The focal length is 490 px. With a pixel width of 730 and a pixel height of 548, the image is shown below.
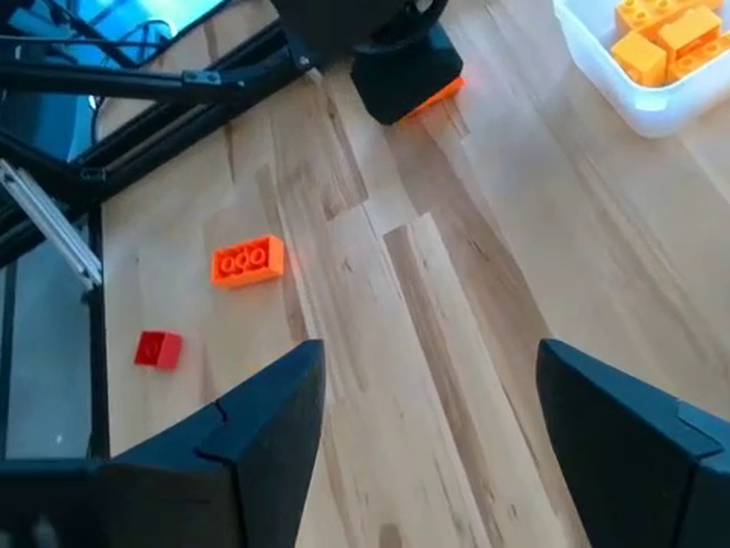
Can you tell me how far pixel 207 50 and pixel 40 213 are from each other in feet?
0.88

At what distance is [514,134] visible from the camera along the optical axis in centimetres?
38.6

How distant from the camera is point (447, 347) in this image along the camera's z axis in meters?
0.35

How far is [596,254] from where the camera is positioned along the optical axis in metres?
0.33

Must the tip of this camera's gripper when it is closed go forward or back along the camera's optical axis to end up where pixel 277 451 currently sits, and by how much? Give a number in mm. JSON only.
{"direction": "back", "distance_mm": 35}

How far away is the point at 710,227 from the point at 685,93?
0.09m

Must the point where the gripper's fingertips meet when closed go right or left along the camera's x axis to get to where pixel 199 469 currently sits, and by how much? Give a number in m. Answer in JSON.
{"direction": "left", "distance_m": 0.034}

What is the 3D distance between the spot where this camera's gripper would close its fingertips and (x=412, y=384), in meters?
0.26

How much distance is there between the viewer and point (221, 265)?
1.497 feet

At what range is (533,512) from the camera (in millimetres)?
295

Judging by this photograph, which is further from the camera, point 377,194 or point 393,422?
point 377,194

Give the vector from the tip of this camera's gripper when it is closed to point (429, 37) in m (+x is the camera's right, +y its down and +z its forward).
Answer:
(0.021, -0.154, 0.171)

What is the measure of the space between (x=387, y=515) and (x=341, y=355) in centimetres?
12.0

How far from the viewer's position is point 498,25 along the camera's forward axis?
42.9 cm

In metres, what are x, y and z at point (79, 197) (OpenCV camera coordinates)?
(-0.327, -0.088, 0.581)

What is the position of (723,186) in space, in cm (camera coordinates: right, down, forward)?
(23.1, -5.7, 30.5)

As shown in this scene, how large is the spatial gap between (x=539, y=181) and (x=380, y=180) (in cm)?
13.4

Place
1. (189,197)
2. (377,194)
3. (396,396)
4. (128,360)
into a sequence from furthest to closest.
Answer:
(189,197) > (128,360) > (377,194) > (396,396)

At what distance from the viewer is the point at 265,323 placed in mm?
435

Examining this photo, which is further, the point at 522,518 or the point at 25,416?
the point at 25,416

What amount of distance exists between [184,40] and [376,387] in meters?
0.53

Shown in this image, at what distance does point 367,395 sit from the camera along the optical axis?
1.215ft

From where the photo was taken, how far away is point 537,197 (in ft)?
1.18

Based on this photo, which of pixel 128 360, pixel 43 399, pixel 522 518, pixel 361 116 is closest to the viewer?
pixel 522 518

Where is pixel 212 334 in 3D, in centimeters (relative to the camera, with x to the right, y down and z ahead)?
(-13.9, 5.5, 45.8)

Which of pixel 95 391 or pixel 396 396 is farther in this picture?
pixel 95 391

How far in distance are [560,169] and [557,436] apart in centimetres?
30.7
